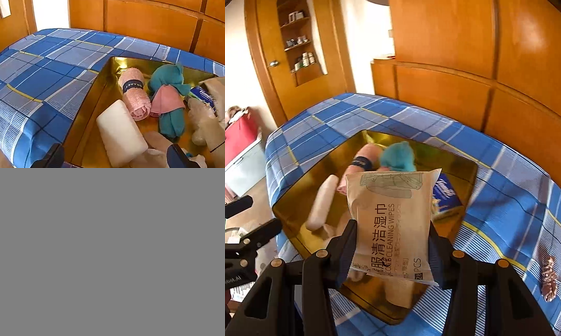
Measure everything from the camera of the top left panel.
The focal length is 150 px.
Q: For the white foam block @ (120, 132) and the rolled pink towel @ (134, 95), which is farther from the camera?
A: the rolled pink towel
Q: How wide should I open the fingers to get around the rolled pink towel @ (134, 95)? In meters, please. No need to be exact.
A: about 0.04m
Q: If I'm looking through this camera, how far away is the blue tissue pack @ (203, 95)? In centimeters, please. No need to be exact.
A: about 28cm
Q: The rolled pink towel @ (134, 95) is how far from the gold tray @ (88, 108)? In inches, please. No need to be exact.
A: about 3in
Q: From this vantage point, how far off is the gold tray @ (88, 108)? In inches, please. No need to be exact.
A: about 10in
